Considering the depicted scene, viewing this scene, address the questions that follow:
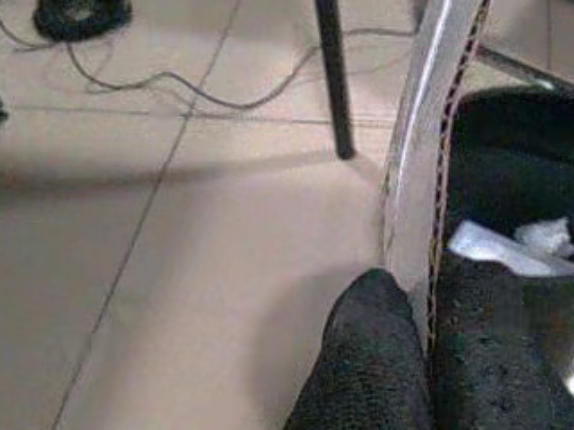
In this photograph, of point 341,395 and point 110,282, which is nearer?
point 341,395

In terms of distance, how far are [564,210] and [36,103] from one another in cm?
82.7

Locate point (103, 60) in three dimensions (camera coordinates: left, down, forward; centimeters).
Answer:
(29.8, -25.3, 124.2)

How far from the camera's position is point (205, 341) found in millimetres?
891

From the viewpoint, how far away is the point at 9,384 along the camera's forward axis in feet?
2.94

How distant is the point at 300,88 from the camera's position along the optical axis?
44.67 inches

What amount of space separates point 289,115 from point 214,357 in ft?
1.31

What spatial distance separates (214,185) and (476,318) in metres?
0.97

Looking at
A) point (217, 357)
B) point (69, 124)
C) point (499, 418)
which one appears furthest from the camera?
point (69, 124)

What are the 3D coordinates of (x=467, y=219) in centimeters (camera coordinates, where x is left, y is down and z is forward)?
(-21.2, 0.5, 84.2)

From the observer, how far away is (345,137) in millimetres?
1011

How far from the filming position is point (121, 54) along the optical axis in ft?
4.09

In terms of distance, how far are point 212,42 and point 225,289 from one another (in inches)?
19.15

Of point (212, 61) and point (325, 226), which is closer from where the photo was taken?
point (325, 226)

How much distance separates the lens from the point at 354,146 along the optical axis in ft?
3.44

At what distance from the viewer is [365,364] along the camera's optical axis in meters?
0.07

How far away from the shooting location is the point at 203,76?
1183 millimetres

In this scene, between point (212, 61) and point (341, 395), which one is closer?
point (341, 395)

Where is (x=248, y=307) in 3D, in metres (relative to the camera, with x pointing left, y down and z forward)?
(0.046, 0.115, 0.910)

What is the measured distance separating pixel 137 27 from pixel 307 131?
1.321ft

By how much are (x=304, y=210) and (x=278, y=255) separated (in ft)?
0.26

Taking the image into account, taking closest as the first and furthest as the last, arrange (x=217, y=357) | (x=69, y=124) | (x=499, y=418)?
(x=499, y=418) → (x=217, y=357) → (x=69, y=124)

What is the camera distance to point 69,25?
1.29 metres
